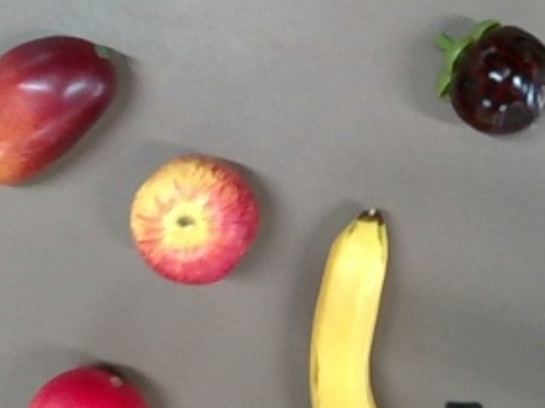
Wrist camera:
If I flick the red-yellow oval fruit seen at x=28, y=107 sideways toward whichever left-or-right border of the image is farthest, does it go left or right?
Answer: Right.
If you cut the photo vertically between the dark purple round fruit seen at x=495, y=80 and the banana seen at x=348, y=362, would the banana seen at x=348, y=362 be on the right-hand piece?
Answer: No.
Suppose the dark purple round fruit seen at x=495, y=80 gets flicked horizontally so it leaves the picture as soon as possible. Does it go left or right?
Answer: Right.
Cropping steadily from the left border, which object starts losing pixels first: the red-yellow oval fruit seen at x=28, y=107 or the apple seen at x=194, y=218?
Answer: The red-yellow oval fruit.
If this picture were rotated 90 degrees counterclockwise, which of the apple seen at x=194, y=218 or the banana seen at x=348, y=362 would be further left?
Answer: The apple.
